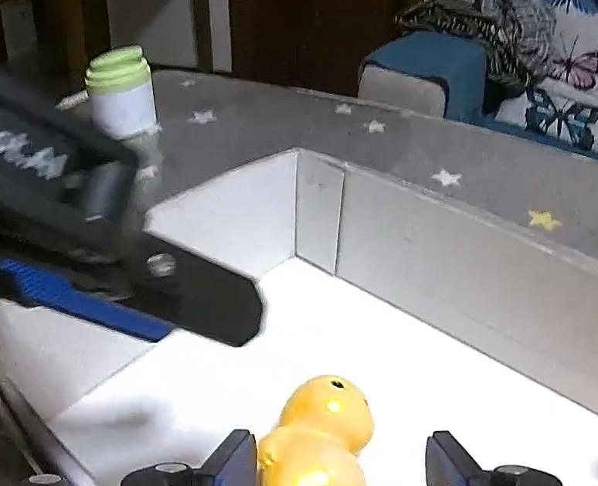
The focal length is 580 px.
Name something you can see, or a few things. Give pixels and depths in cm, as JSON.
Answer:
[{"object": "yellow toy", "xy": [314, 468], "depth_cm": 17.0}, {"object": "white box", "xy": [494, 263], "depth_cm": 24.2}]

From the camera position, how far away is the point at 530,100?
135.9 centimetres

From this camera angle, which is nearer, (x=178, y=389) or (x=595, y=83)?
(x=178, y=389)

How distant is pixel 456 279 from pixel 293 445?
4.76 inches

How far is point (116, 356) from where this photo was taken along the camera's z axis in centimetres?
25.2

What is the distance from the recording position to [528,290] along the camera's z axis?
23.4cm

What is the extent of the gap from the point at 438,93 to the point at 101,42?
7.286 feet

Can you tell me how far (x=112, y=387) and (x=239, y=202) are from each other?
0.354ft

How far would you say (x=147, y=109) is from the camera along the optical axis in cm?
52.0

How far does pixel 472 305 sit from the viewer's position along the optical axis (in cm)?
25.8

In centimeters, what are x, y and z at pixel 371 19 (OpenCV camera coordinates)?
(27.6, -90.4, 218.0)

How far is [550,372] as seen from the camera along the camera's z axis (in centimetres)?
23.9

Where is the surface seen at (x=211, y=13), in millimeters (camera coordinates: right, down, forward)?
(-399, -1030, 2409)

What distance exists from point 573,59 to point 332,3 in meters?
1.205

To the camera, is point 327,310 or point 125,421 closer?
point 125,421

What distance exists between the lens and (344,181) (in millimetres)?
282

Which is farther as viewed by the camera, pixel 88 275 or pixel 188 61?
pixel 188 61

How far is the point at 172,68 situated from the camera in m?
2.679
